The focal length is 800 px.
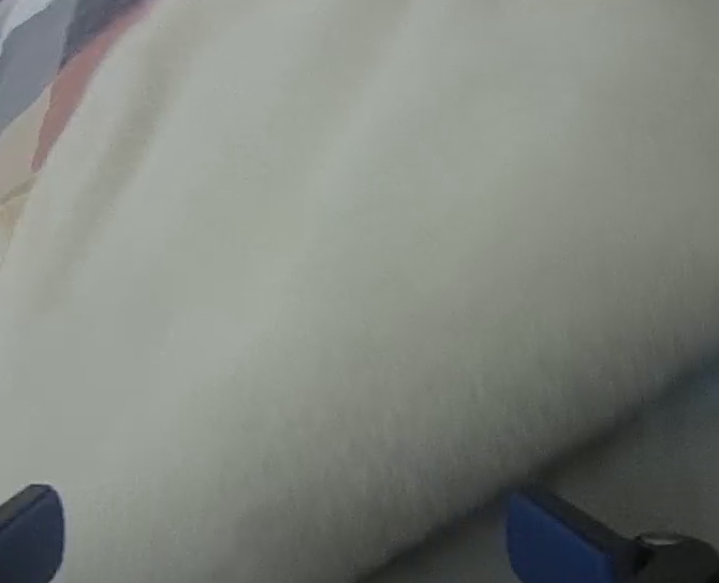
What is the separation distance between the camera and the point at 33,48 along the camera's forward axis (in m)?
0.740

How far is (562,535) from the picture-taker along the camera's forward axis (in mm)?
110

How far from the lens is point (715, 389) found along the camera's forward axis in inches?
6.28

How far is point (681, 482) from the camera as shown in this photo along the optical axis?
0.511ft

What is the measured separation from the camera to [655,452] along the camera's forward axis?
16.3 centimetres
